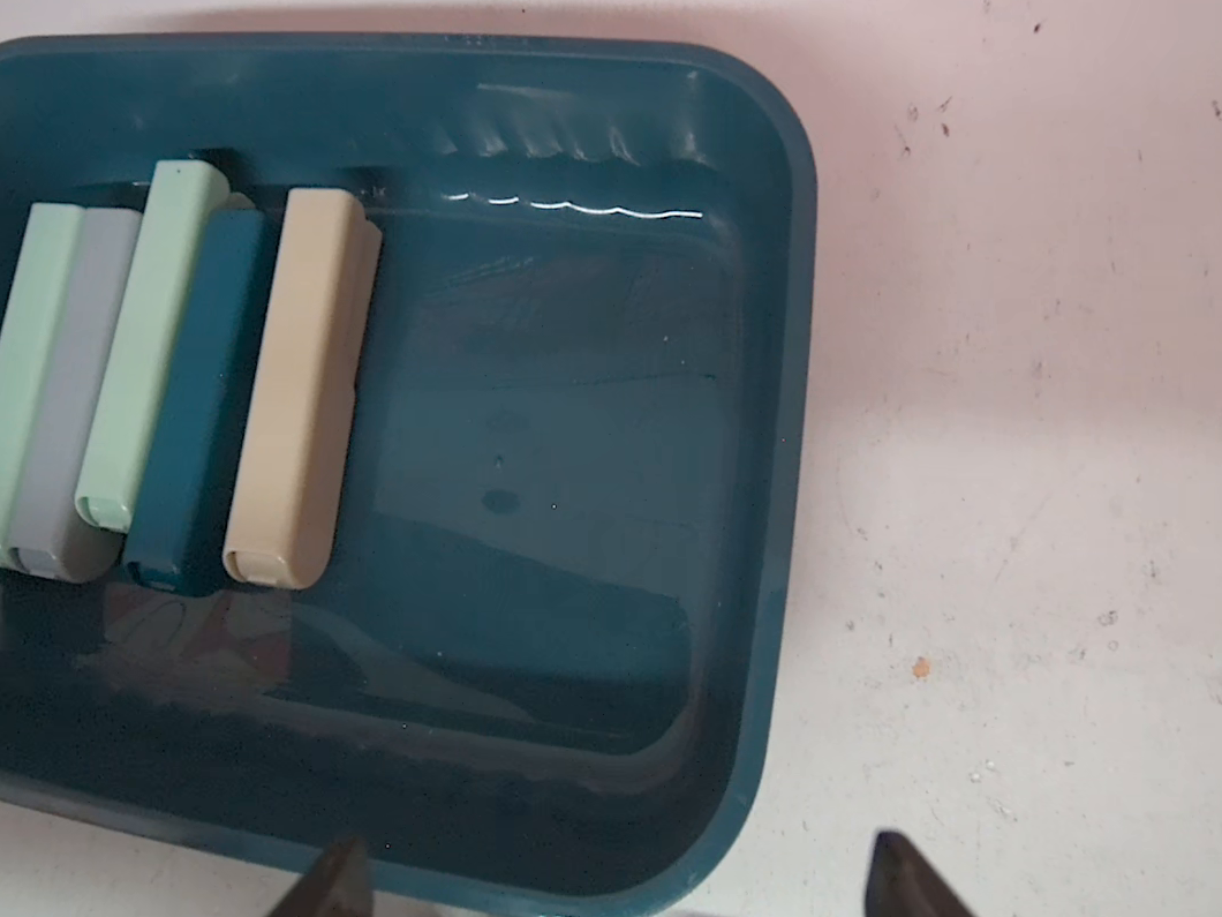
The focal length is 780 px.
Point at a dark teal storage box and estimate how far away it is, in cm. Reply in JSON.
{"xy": [504, 699], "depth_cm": 28.6}
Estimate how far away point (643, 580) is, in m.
0.29
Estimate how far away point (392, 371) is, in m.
0.32
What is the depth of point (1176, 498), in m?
0.27
